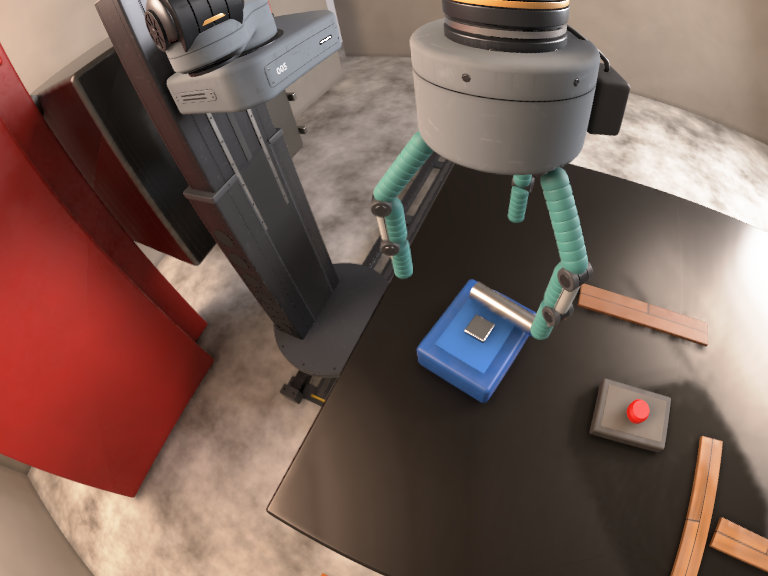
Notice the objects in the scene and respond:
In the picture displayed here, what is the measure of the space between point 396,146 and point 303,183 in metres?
0.606

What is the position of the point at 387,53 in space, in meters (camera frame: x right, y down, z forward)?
(0.033, -2.244, 3.138)

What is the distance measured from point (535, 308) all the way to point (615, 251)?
236mm

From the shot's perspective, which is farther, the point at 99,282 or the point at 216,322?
the point at 216,322

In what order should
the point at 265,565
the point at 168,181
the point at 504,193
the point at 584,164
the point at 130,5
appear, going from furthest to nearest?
the point at 584,164, the point at 265,565, the point at 168,181, the point at 504,193, the point at 130,5

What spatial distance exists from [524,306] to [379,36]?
11.244ft

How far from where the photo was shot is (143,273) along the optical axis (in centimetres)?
121.6

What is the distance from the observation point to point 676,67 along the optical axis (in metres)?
1.967

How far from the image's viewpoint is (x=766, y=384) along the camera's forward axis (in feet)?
1.428

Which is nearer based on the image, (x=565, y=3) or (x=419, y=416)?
(x=565, y=3)

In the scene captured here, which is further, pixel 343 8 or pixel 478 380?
pixel 343 8

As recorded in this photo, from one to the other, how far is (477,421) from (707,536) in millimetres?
446

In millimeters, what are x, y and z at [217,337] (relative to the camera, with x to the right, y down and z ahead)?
(-743, 221, 1566)

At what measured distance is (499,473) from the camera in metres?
0.478

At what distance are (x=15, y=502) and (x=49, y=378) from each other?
39.81 inches

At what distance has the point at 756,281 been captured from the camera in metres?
0.556

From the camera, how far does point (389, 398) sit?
572 mm

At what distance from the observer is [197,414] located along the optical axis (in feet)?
4.457

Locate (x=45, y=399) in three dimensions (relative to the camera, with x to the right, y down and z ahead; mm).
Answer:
(-1014, 334, 774)

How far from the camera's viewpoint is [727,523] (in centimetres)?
32.9

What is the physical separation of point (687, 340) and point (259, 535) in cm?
134.9

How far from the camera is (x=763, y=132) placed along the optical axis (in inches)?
71.88

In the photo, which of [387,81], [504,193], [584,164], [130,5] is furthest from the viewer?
[387,81]
